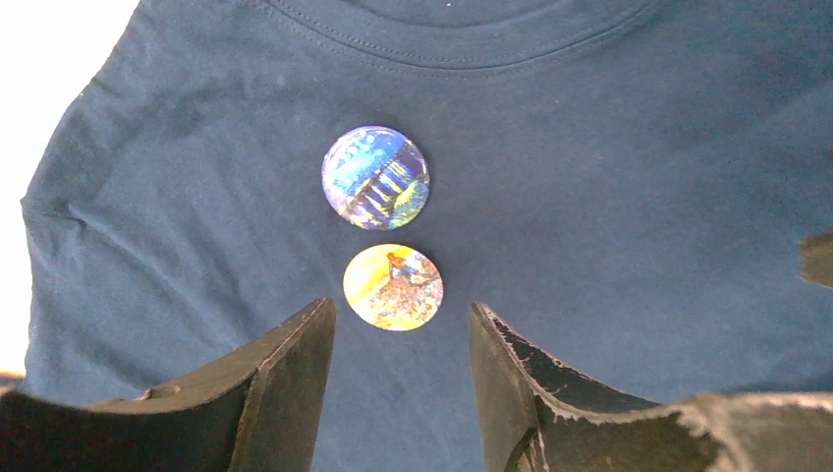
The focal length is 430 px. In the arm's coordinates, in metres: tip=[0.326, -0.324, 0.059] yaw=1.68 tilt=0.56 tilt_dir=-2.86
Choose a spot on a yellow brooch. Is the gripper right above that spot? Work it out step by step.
Yellow brooch: pixel (393, 287)
Going straight down, the gripper lands at: (413, 270)
Gap right in the picture ≈ -0.009 m
Gap up in the picture ≈ -0.008 m
Picture right, in the arm's axes = (cos(yaw), sin(yaw)) = (cos(1.68), sin(1.68)) = (-0.109, 0.994)
Picture up, in the arm's axes = (-sin(yaw), cos(yaw)) = (-0.994, -0.109)
Move = gap right × picture right + gap up × picture up = -0.009 × (-0.109, 0.994) + (-0.008) × (-0.994, -0.109) = (0.009, -0.008) m
Target = tip + move = (0.326, -0.324) + (0.009, -0.008) = (0.335, -0.332) m
Distance to move = √(0.009² + (-0.008)²) = 0.012 m
Lined up (within 0.02 m)? 0.012 < 0.02, so yes
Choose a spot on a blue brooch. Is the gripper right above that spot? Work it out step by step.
Blue brooch: pixel (376, 177)
Going straight down, the gripper lands at: (413, 270)
Gap right in the picture ≈ -0.015 m
Gap up in the picture ≈ 0.040 m
Picture right, in the arm's axes = (cos(yaw), sin(yaw)) = (cos(1.68), sin(1.68)) = (-0.109, 0.994)
Picture up, in the arm's axes = (-sin(yaw), cos(yaw)) = (-0.994, -0.109)
Move = gap right × picture right + gap up × picture up = -0.015 × (-0.109, 0.994) + 0.040 × (-0.994, -0.109) = (-0.038, -0.019) m
Target = tip + move = (0.326, -0.324) + (-0.038, -0.019) = (0.288, -0.343) m
Distance to move = √((-0.038)² + (-0.019)²) = 0.042 m
Lined up (within 0.02 m)? 0.042 ≥ 0.02, so no
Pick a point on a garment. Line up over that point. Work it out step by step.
Garment: pixel (609, 197)
Going straight down, the gripper lands at: (413, 270)
Gap right in the picture ≈ 0.078 m
Gap up in the picture ≈ 0.035 m
Picture right, in the arm's axes = (cos(yaw), sin(yaw)) = (cos(1.68), sin(1.68)) = (-0.109, 0.994)
Picture up, in the arm's axes = (-sin(yaw), cos(yaw)) = (-0.994, -0.109)
Move = gap right × picture right + gap up × picture up = 0.078 × (-0.109, 0.994) + 0.035 × (-0.994, -0.109) = (-0.043, 0.074) m
Target = tip + move = (0.326, -0.324) + (-0.043, 0.074) = (0.283, -0.250) m
Distance to move = √((-0.043)² + 0.074²) = 0.086 m
Already lined up (within 0.02 m)? 0.086 ≥ 0.02, so no
